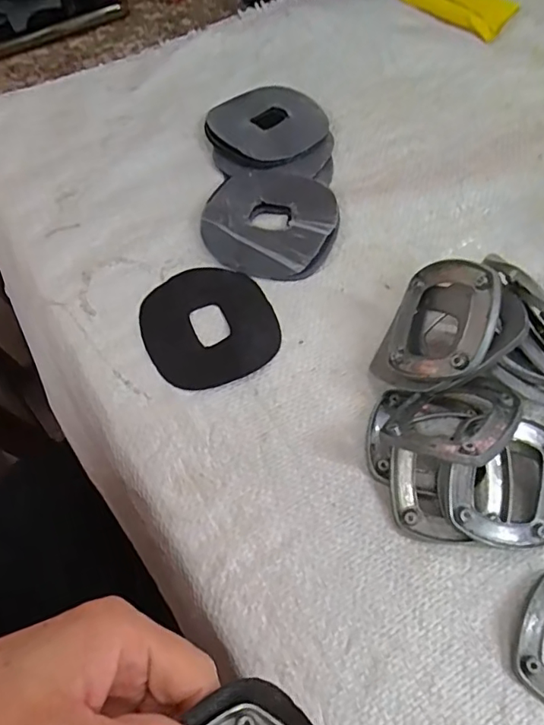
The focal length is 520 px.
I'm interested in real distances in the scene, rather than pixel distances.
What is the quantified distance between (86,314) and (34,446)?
0.589 m

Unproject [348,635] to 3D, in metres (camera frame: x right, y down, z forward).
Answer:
(0.035, 0.125, 0.229)

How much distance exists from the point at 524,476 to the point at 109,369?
230 millimetres

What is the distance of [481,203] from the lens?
1.147 feet

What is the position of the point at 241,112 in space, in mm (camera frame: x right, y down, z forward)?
(-22, -185, 397)

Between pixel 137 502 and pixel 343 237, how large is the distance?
8.14 inches

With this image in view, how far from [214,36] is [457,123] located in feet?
0.721

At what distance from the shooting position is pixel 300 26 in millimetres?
463

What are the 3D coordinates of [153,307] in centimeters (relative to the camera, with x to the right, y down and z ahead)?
(-7.1, -3.3, 31.6)

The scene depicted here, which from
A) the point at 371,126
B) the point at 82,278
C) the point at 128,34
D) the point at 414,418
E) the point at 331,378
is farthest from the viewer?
the point at 128,34

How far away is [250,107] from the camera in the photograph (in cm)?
40.0

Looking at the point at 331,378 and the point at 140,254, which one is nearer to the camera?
the point at 331,378

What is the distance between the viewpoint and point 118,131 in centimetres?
39.8

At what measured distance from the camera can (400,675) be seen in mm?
220

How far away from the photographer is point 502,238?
34.2 cm

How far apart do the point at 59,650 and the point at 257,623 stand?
0.318 ft

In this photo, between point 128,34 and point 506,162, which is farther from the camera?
point 128,34

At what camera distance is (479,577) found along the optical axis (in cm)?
24.1

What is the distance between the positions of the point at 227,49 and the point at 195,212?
0.642 feet

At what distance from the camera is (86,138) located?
390mm

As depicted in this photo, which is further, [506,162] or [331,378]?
[506,162]

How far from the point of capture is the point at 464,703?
0.707ft

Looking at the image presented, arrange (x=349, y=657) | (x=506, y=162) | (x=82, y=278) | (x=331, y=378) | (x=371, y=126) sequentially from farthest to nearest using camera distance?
1. (x=371, y=126)
2. (x=506, y=162)
3. (x=82, y=278)
4. (x=331, y=378)
5. (x=349, y=657)
